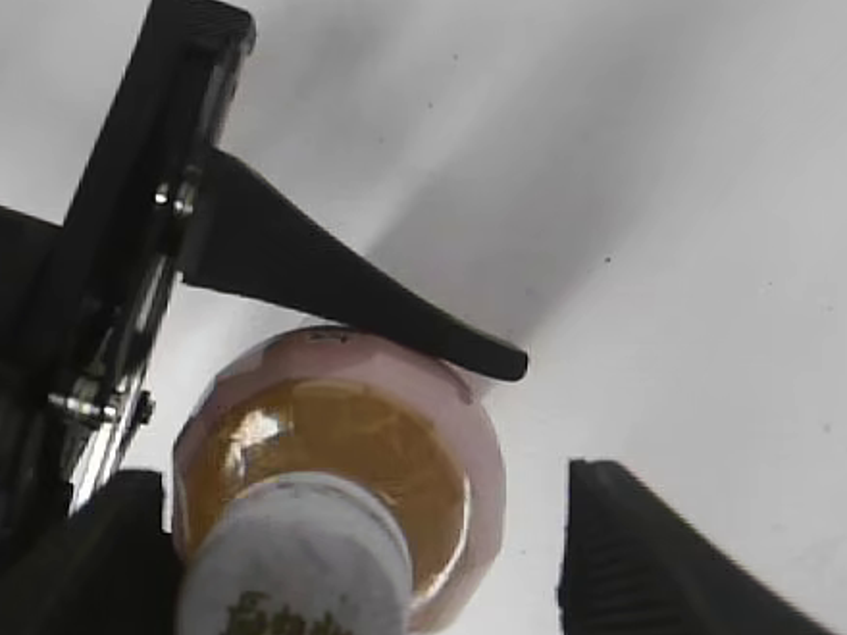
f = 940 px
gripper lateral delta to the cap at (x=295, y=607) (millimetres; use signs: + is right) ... -9
